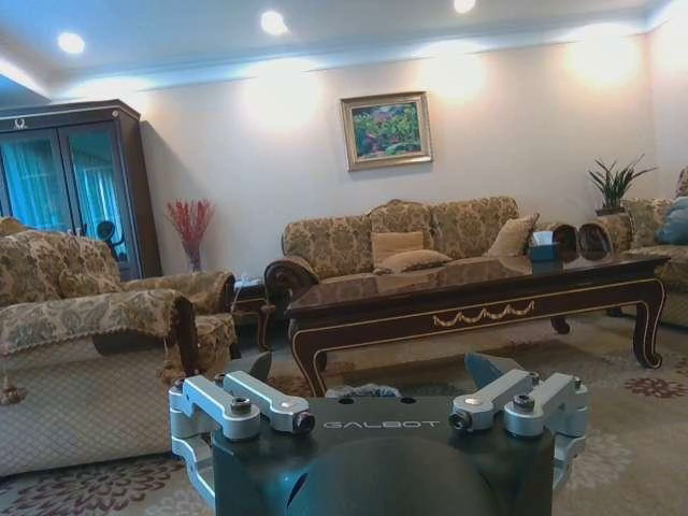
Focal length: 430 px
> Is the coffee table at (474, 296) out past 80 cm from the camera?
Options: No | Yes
Yes
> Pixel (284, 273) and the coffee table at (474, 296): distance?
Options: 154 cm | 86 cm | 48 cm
154 cm
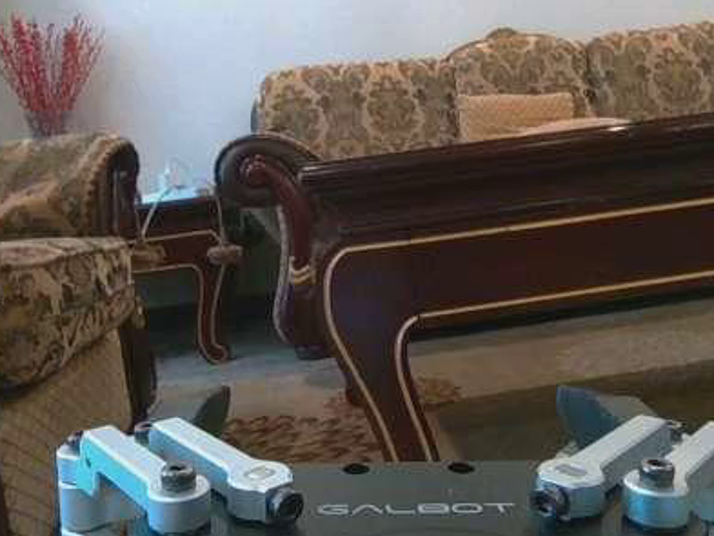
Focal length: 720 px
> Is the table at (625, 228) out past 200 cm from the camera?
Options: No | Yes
No
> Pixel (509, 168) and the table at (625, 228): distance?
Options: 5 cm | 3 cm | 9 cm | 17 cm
17 cm
